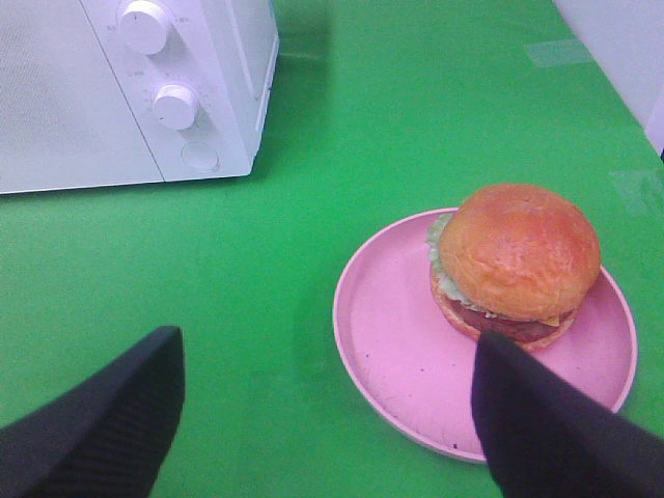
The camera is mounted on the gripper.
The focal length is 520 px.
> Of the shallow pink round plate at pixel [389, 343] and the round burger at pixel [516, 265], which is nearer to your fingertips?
Closest is the round burger.
